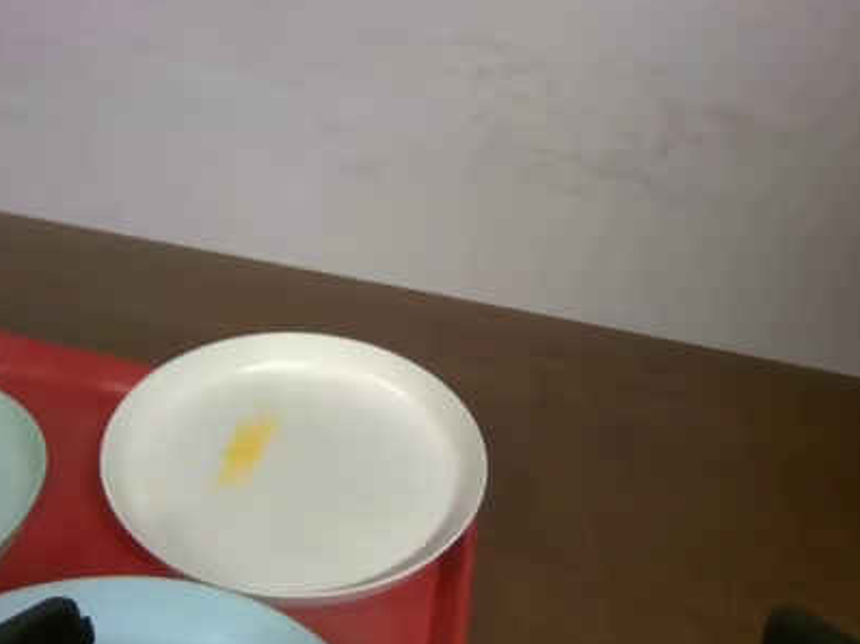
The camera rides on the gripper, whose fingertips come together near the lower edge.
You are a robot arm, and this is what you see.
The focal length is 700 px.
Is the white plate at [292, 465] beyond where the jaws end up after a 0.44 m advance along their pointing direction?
no
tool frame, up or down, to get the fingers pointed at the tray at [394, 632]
For pointing at the tray at [394, 632], the required vertical shift in the end effector's frame is down.
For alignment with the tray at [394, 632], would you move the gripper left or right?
The answer is left.
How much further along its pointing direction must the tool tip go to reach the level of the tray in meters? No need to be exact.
Something like 0.15 m.
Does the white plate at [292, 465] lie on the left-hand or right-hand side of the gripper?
The answer is left.
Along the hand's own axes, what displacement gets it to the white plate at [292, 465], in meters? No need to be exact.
Go 0.07 m left, 0.12 m down and 0.24 m forward.
